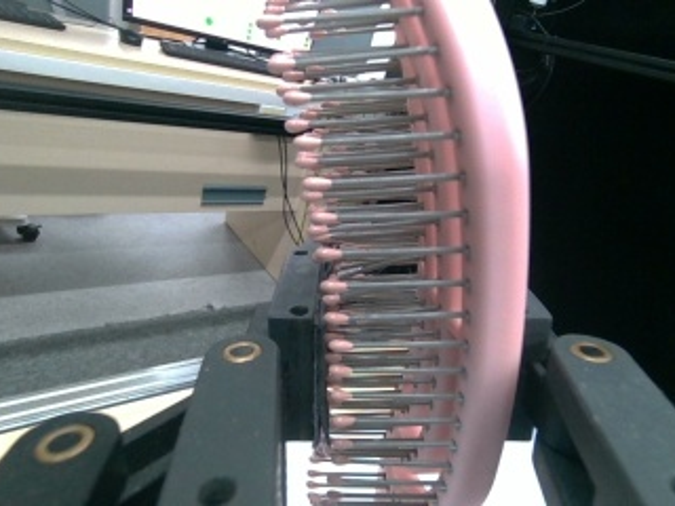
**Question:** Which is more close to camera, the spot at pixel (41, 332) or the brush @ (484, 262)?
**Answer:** brush @ (484, 262)

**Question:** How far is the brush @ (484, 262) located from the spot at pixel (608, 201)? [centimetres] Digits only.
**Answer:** 122.4

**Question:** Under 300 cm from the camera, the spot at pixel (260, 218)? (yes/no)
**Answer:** Yes.

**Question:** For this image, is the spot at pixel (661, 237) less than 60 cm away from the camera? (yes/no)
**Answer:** No.

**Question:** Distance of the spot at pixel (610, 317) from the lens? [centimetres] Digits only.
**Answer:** 112.7

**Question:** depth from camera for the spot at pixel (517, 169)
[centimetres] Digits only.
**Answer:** 7.0

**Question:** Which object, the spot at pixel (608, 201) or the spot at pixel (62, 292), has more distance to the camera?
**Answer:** spot at pixel (62, 292)

